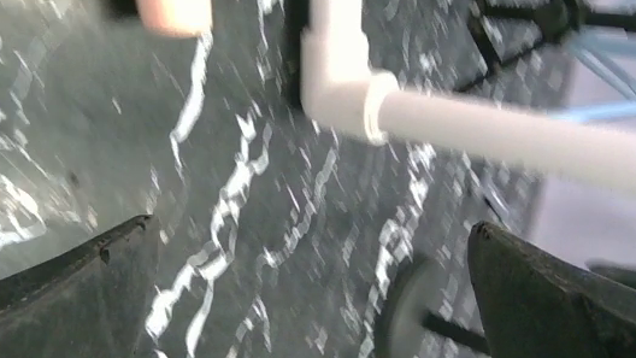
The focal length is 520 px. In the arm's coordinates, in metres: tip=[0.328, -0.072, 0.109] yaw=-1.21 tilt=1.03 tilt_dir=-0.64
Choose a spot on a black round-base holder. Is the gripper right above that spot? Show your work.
Black round-base holder: at (416, 287)
Where the gripper would land: (112, 153)
Gap right in the image ≈ 0.251 m
Gap up in the image ≈ -0.199 m
Image right, in the arm's axes = (cos(yaw), sin(yaw)) = (cos(-1.21), sin(-1.21)) = (0.353, -0.936)
Image up, in the arm's axes = (-sin(yaw), cos(yaw)) = (0.936, 0.353)
Move = gap right * image right + gap up * image up = 0.251 * (0.353, -0.936) + (-0.199) * (0.936, 0.353) = (-0.098, -0.305) m
Goal = tip + move = (0.328, -0.072) + (-0.098, -0.305) = (0.230, -0.377) m
Distance to move = sqrt((-0.098)^2 + (-0.305)^2) = 0.320 m
Lined up (within 0.02 m)? 0.320 >= 0.02, so no
